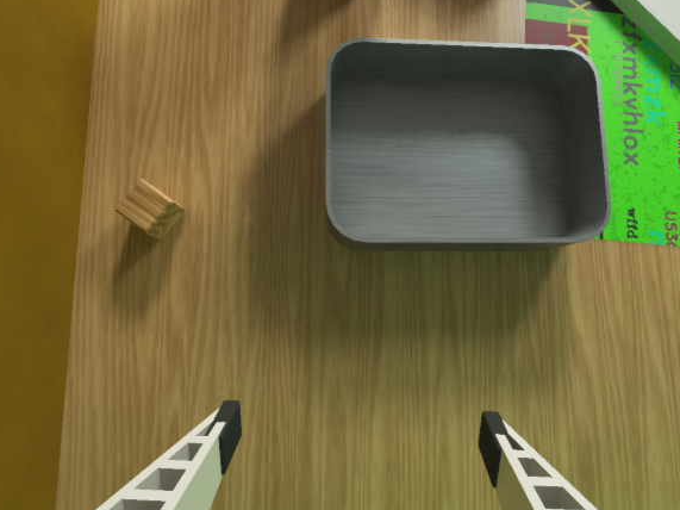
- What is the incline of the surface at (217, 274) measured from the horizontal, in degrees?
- around 0°
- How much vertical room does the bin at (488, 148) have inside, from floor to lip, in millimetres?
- around 41 millimetres
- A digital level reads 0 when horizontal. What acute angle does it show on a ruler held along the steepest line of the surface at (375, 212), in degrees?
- around 0°
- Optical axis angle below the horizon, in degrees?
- around 83°
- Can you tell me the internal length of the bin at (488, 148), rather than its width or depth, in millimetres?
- around 176 millimetres
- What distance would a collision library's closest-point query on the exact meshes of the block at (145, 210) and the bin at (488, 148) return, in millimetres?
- around 96 millimetres
